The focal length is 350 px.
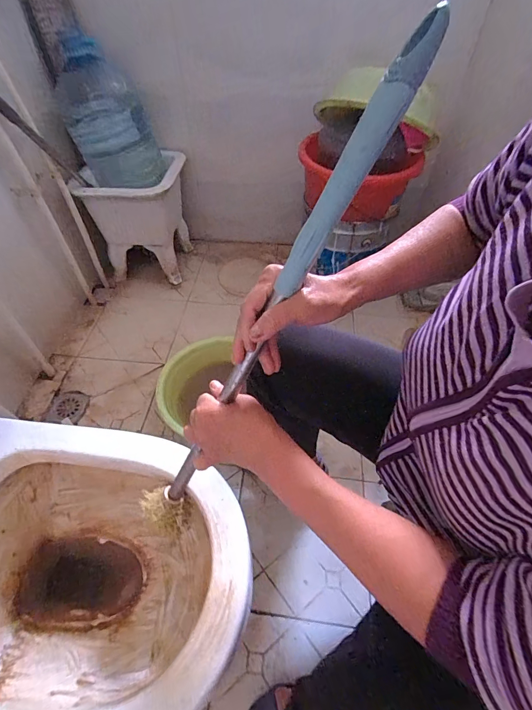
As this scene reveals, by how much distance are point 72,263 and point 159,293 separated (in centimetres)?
28.9

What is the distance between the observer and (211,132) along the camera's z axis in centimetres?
114.8

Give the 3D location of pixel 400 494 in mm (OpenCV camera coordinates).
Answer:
(143, 150, 376)

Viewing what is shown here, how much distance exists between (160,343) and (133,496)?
2.032ft

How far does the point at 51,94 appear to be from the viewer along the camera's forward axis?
94.7cm

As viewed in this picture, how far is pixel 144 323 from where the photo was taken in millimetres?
1157

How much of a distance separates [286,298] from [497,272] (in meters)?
0.162

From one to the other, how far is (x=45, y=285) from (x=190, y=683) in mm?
1058

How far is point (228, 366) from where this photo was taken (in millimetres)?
984

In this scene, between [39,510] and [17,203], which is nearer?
[39,510]

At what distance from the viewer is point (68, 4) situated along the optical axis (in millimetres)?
966

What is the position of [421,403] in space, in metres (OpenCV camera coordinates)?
(0.140, 0.044, 0.321)

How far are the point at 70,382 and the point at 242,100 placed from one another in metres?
1.005

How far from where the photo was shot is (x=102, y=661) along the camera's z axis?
1.476 feet

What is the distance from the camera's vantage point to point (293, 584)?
72.7 centimetres

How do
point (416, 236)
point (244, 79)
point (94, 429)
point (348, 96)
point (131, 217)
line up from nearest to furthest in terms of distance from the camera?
1. point (416, 236)
2. point (94, 429)
3. point (348, 96)
4. point (244, 79)
5. point (131, 217)

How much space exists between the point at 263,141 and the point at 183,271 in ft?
1.744

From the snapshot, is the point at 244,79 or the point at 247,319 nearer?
the point at 247,319

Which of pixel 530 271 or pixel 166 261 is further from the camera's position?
pixel 166 261

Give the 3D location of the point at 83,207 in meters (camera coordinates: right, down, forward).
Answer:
(-0.580, -0.464, 1.094)

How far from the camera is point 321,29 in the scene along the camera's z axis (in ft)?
3.278

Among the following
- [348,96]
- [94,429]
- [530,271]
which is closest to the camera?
[530,271]

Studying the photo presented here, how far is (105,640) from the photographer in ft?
1.552
